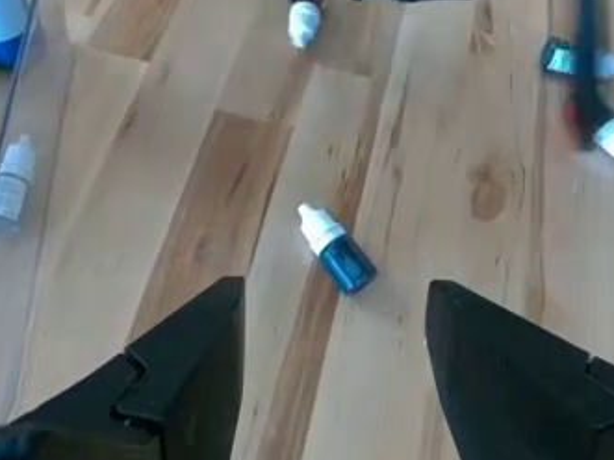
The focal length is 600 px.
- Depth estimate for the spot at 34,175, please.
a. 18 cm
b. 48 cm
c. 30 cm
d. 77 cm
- c.
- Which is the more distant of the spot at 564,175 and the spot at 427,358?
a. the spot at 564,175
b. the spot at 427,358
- a.
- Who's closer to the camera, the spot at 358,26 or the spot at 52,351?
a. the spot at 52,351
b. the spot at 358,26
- a.
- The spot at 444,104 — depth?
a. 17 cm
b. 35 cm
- b.
